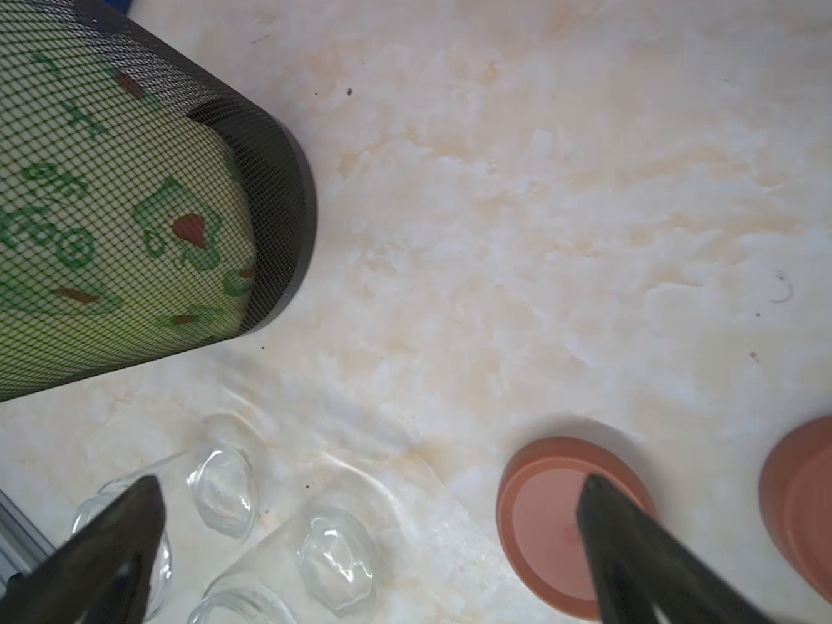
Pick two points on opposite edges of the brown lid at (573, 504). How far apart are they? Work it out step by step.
Actual span ≈ 8.3 cm
Endpoints: (528, 586), (604, 449)
Apparent span = sqrt((604 - 528)^2 + (586 - 449)^2) = 157 px
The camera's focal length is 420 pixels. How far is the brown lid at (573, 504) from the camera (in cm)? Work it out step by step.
Depth = focal length * actual span / apparent span = 420 * 8.3 / 157 = 22.2 cm
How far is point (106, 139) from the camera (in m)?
0.19
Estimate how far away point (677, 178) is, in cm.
22.5
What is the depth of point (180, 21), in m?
0.40
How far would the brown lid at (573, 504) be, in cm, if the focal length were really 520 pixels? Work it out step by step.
Depth = focal length * actual span / apparent span = 520 * 8.3 / 157 = 27.5 cm
